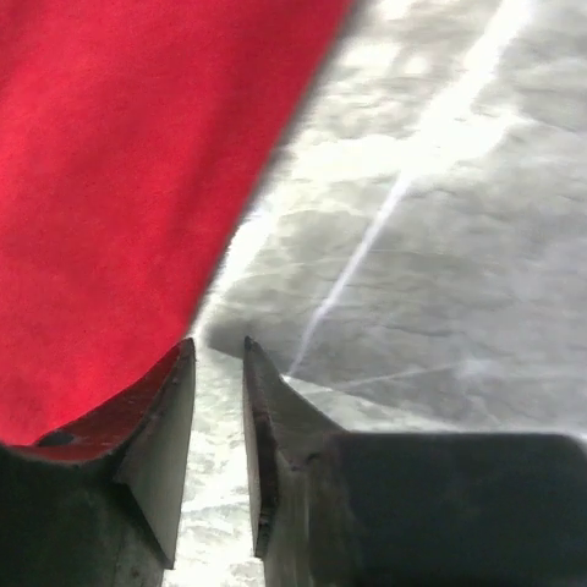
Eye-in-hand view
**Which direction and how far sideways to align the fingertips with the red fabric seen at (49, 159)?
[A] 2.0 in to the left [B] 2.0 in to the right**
A

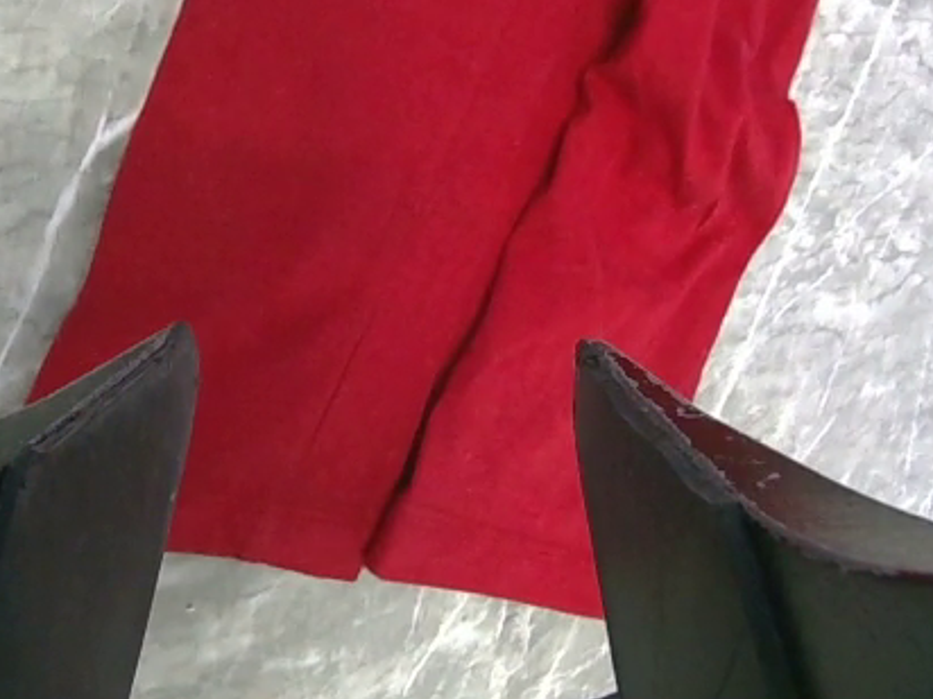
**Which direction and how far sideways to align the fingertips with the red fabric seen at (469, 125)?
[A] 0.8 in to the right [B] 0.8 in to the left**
A

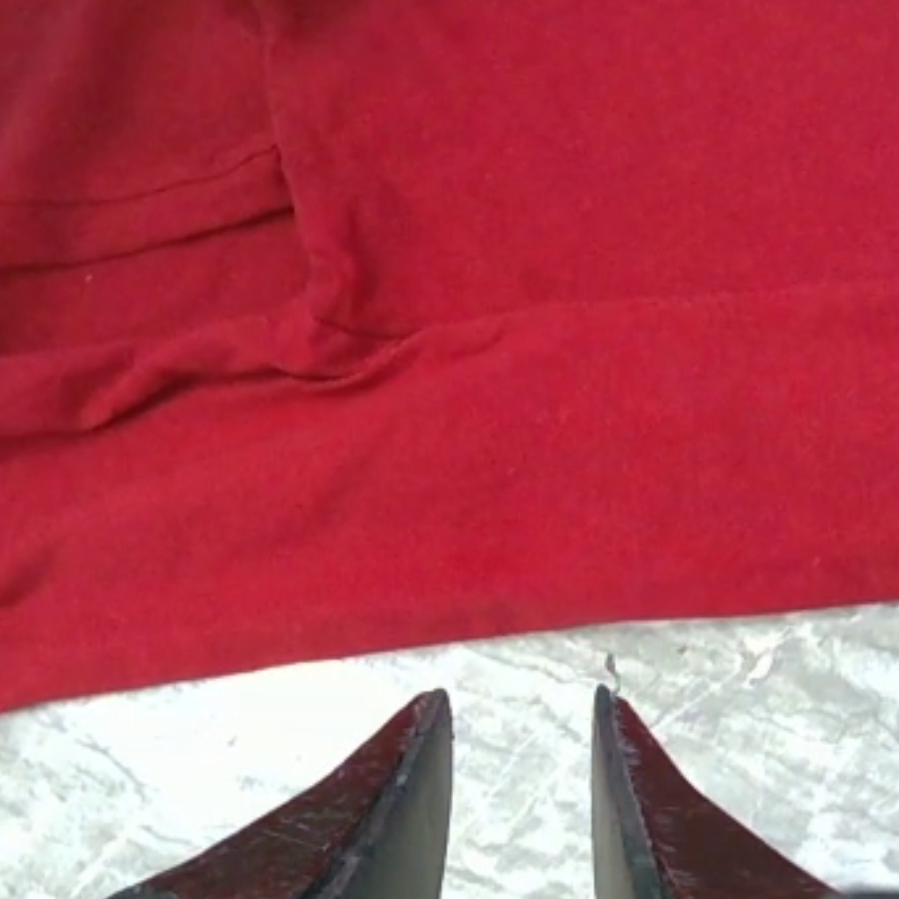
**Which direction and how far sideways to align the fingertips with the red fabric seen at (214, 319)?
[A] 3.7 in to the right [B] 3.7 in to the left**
B

